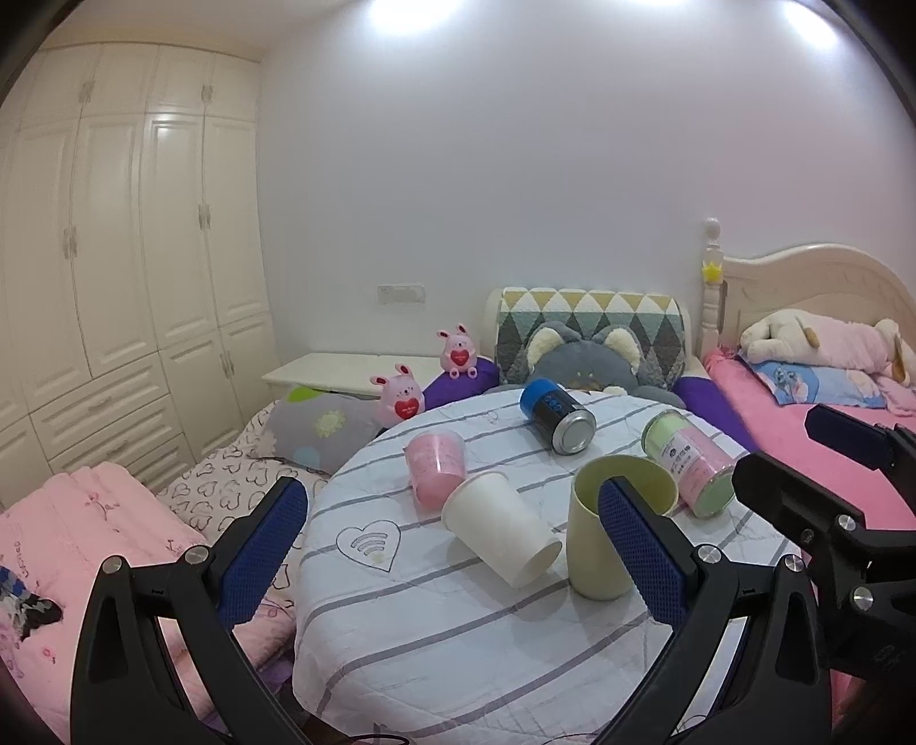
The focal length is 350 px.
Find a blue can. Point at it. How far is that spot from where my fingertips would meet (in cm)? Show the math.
Where the fingertips would meet: at (449, 469), depth ≈ 13.1 cm
Blue can: at (567, 425), depth ≈ 40.6 cm
Ahead = object depth - fingertip depth = 40.6 - 13.1 = 27.5 cm
Right of the fingertips ≈ 14.1 cm
Down from the fingertips ≈ 2.3 cm
Straight-line distance = √(ahead² + right² + down²) = √(27.5² + 14.1² + 2.3²) = 31.0 cm
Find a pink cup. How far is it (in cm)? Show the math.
Location: (434, 454)
Edge pixels: (410, 475), (465, 464)
Size in pixels = √((465 - 410)² + (475 - 464)²) = 56 px
Real size ≈ 5.7 cm
Distance = focal length · real size / size in pixels = 350 · 5.7 / 56 = 35.6 cm
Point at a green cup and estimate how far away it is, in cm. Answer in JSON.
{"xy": [599, 575], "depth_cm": 20.6}
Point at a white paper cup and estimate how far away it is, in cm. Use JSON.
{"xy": [485, 510], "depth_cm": 26.6}
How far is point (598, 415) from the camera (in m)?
0.506
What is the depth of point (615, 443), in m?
0.431
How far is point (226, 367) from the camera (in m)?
1.693
